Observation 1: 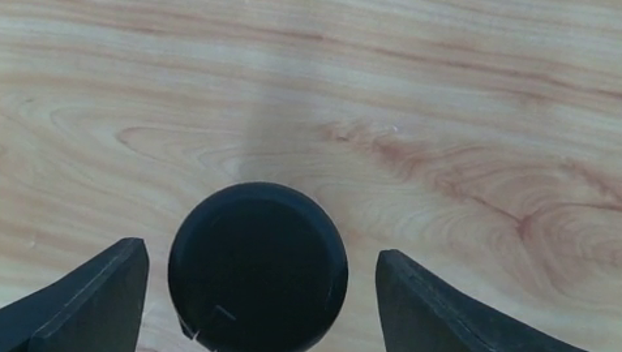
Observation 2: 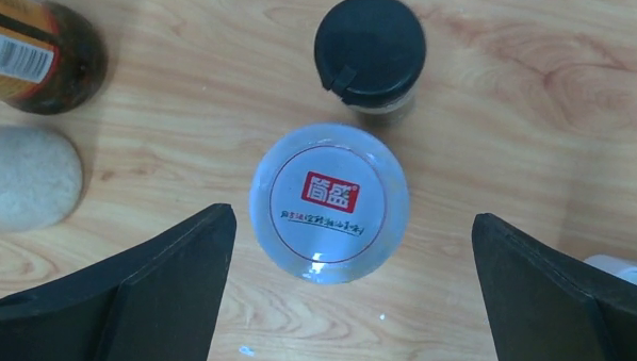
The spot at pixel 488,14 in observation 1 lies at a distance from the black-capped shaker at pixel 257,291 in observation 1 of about 17 centimeters.
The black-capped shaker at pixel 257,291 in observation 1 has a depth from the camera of 12 centimeters.
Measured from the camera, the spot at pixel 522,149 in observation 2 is 25 centimeters away.
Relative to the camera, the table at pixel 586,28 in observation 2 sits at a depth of 24 centimeters.
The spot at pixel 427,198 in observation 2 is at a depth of 26 centimeters.
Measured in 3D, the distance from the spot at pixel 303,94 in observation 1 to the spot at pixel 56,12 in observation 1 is 11 centimeters.
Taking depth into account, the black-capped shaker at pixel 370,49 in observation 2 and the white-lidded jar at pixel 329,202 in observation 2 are 6 centimeters apart.
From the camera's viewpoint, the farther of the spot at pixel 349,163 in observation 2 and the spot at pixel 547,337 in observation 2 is the spot at pixel 349,163 in observation 2.
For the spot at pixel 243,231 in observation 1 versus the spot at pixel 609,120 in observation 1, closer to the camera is the spot at pixel 243,231 in observation 1.
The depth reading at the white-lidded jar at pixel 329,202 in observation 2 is 17 centimeters.
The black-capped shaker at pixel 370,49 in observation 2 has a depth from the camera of 16 centimeters.
